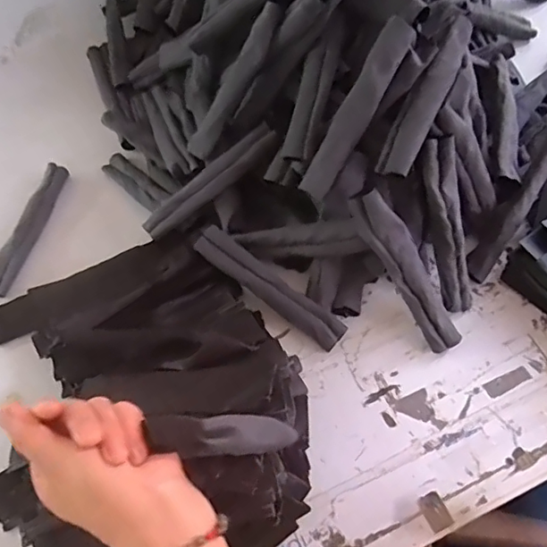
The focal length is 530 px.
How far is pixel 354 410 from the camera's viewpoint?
54.5 centimetres

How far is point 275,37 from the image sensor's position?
56.7cm

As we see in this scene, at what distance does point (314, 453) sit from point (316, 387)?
6.8 cm

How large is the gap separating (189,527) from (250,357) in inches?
7.63

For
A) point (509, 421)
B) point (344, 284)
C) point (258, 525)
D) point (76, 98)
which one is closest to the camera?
point (258, 525)

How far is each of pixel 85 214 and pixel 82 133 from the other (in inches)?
5.44

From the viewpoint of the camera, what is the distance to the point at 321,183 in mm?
552

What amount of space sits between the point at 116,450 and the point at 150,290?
258mm

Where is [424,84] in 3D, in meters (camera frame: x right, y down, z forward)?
(0.153, -0.191, 0.533)

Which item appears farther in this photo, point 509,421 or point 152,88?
point 152,88

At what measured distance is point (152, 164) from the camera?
0.697m

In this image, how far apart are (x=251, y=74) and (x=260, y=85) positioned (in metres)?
0.024

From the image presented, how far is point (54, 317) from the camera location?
59.2cm

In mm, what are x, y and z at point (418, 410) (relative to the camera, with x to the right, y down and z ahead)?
(149, 141, 539)

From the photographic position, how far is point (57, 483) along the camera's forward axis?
0.337m

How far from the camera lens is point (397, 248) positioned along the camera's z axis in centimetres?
54.6

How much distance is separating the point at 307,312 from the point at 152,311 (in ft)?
0.538

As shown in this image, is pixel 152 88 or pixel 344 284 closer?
pixel 344 284

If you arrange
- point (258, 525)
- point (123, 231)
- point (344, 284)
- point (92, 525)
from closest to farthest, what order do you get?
point (92, 525), point (258, 525), point (344, 284), point (123, 231)

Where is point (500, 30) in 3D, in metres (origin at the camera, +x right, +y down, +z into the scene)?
(0.326, -0.348, 0.755)

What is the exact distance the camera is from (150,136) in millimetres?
698

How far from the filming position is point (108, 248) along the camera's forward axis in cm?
66.2

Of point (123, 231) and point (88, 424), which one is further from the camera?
point (123, 231)
